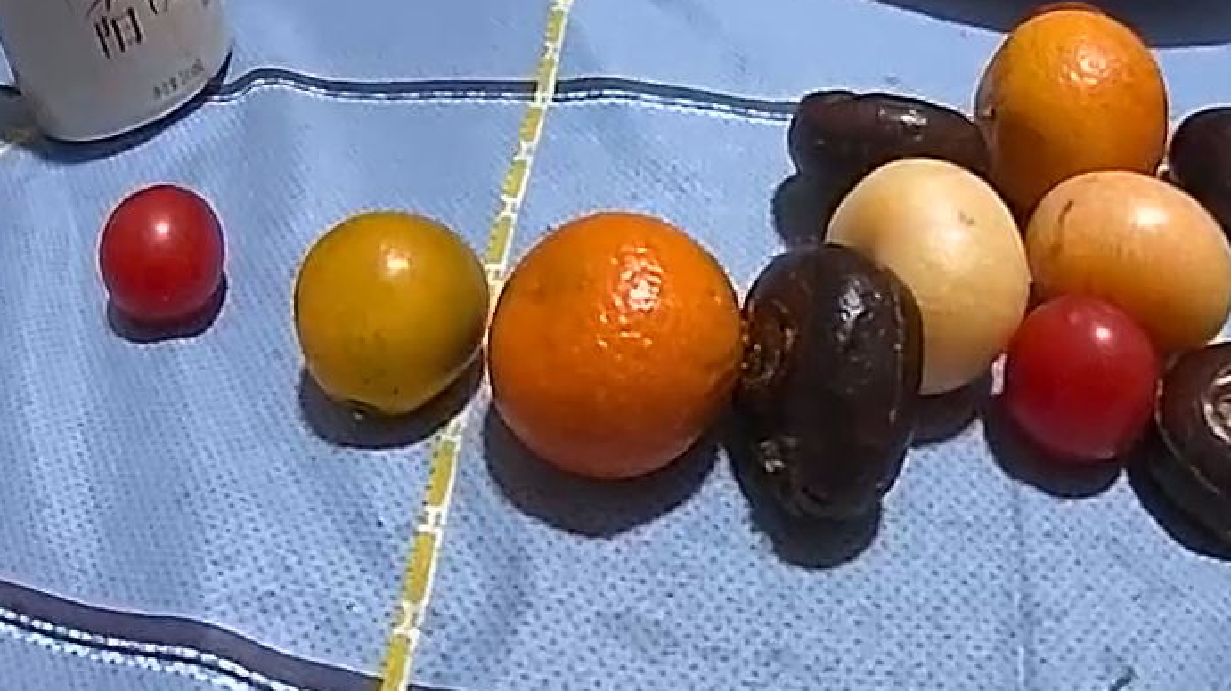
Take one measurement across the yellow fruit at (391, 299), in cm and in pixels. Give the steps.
True span ≈ 3.7 cm
Edge pixels: (391, 212), (391, 415)
Apparent span = 415 - 212 = 203 px
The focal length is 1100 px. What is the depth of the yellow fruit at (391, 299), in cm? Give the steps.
Distance = focal length × true span / apparent span = 1100 × 3.7 / 203 = 20.0 cm
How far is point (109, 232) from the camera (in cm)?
20.6
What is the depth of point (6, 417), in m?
0.202
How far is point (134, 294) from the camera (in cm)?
20.6
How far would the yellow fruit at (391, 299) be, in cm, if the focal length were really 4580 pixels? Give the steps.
Distance = focal length × true span / apparent span = 4580 × 3.7 / 203 = 83.5 cm
